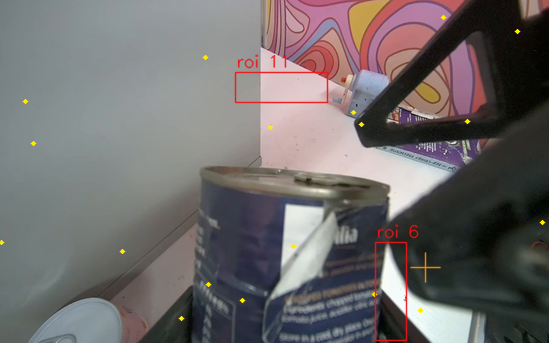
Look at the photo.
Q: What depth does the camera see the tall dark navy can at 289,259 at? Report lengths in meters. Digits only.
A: 0.055
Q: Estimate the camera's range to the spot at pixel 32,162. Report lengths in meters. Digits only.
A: 0.142
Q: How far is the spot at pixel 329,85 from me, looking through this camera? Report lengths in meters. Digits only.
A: 0.573
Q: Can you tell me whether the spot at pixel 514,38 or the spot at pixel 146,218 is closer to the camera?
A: spot at pixel 514,38
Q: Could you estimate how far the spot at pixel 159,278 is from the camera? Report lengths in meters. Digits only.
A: 0.275
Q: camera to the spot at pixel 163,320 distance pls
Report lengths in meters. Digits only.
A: 0.075
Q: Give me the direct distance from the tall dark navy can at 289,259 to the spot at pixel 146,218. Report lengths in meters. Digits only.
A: 0.239
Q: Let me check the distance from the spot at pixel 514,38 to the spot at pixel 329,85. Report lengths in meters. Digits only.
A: 0.516
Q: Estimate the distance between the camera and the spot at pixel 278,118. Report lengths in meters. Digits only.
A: 0.478
